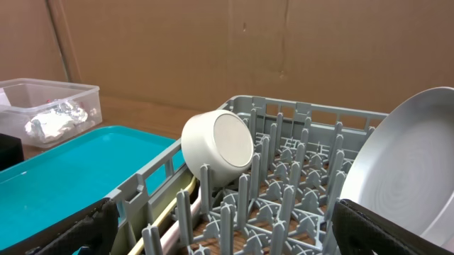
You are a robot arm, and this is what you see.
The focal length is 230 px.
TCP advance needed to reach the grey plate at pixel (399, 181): 119 millimetres
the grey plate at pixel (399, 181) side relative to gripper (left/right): right
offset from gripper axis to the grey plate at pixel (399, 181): right 179 millimetres and down 78 millimetres
